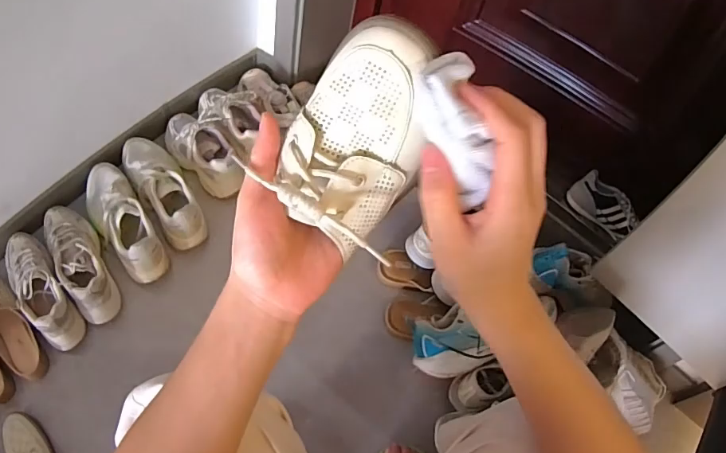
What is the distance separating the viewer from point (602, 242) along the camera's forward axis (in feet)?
3.51

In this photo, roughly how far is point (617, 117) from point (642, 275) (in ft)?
1.17

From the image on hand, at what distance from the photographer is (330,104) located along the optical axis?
29.4 centimetres

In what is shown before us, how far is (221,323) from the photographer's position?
31.3cm

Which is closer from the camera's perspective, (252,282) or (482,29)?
(252,282)

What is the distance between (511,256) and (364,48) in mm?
151

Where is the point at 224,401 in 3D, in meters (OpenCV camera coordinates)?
(-0.091, 0.119, 0.306)

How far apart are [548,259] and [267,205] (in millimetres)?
655

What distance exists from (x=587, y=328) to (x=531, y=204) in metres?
0.60

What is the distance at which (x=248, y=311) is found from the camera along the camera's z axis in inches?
12.24

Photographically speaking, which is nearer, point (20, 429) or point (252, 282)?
point (252, 282)

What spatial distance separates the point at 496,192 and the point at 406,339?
0.64 m

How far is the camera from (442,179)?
0.28 m

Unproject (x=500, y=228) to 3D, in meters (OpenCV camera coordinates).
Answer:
(0.078, 0.002, 0.270)

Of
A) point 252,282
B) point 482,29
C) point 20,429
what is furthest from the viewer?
point 482,29

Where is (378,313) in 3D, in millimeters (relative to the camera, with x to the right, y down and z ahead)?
(29, 159, 886)

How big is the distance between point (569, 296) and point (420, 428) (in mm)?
409

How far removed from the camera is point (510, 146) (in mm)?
262

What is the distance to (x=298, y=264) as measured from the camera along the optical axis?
31.9 centimetres

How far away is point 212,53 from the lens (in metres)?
0.97

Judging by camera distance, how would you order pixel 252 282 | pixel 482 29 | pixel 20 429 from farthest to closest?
pixel 482 29 → pixel 20 429 → pixel 252 282

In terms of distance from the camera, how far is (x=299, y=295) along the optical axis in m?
0.32
